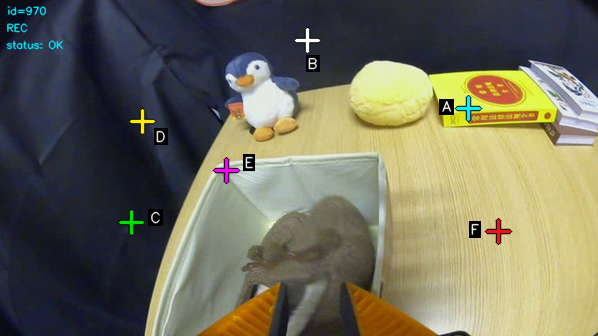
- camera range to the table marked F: 251 millimetres
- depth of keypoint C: 631 millimetres
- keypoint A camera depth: 364 millimetres
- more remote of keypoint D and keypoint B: keypoint D
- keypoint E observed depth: 273 millimetres
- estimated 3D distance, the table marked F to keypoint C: 919 millimetres
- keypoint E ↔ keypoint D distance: 672 millimetres
